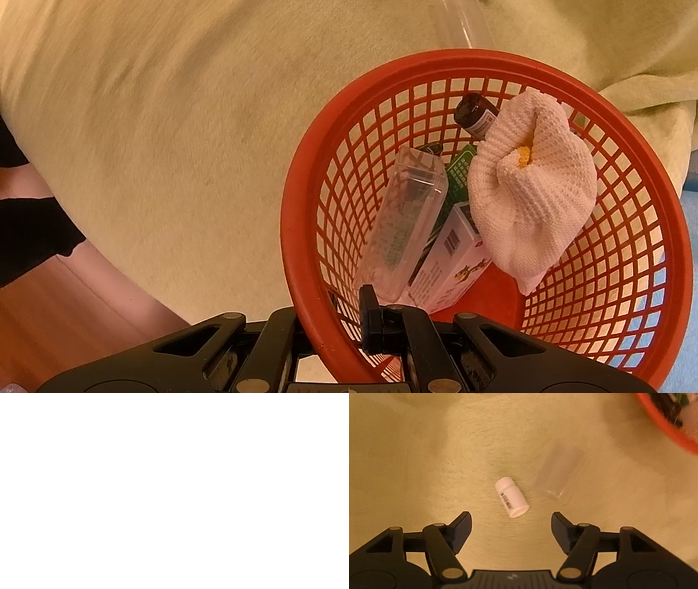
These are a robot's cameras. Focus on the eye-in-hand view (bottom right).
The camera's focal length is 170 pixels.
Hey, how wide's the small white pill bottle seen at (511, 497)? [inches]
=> The small white pill bottle seen at (511, 497): about 1.1 in.
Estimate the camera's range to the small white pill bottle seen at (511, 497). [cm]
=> About 20.6 cm from the camera.
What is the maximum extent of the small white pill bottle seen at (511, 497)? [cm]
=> It's 5.1 cm long.
